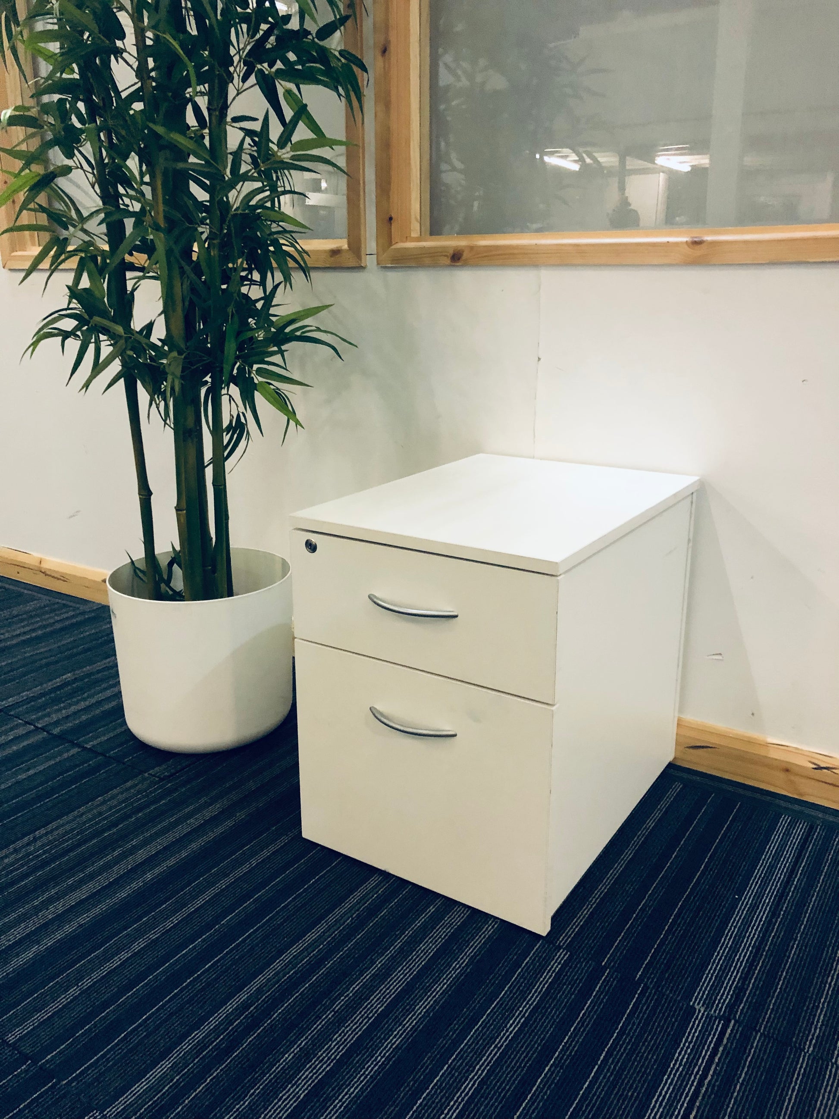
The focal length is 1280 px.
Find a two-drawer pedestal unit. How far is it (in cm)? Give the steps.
Pixel: (490, 669)
Endpoints: (416, 881), (561, 465)
Span in the image = √((561 - 416)² + (881 - 465)²) = 441 px
Actual span ≈ 67.5 cm
Distance = focal length × actual span / span in the image = 1280 × 67.5 / 441 = 195.9 cm
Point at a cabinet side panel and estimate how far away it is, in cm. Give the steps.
Pixel: (615, 688)
Endpoints: (552, 910), (655, 517)
Span in the image = √((655 - 552)² + (910 - 517)²) = 406 px
Actual span ≈ 64.4 cm
Distance = focal length × actual span / span in the image = 1280 × 64.4 / 406 = 203.0 cm
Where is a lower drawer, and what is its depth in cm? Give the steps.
Pixel: (427, 779)
Endpoints: (295, 658), (544, 873)
Span in the image = √((544 - 295)² + (873 - 658)²) = 329 px
Actual span ≈ 50.5 cm
Distance = focal length × actual span / span in the image = 1280 × 50.5 / 329 = 196.5 cm
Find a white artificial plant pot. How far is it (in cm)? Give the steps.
Pixel: (206, 658)
Endpoints: (130, 725), (289, 584)
Span in the image = √((289 - 130)² + (725 - 584)²) = 213 px
Actual span ≈ 39.7 cm
Distance = focal length × actual span / span in the image = 1280 × 39.7 / 213 = 238.6 cm
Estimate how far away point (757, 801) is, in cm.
228.5
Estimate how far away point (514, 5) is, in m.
2.306
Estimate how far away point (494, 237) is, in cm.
240.3
